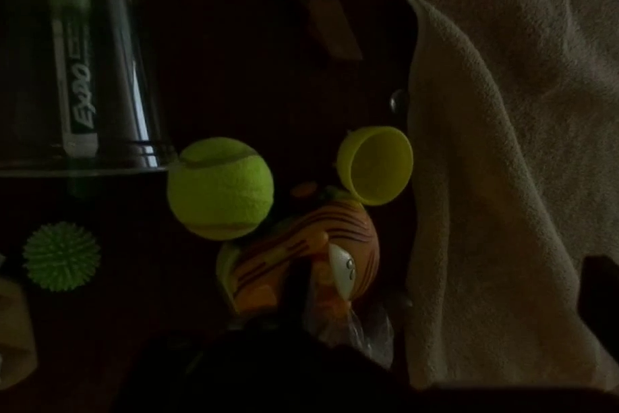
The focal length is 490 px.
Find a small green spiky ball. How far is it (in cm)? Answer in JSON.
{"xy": [61, 250], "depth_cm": 29.5}
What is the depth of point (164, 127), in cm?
29.9
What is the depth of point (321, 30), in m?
0.320
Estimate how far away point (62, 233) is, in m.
0.294
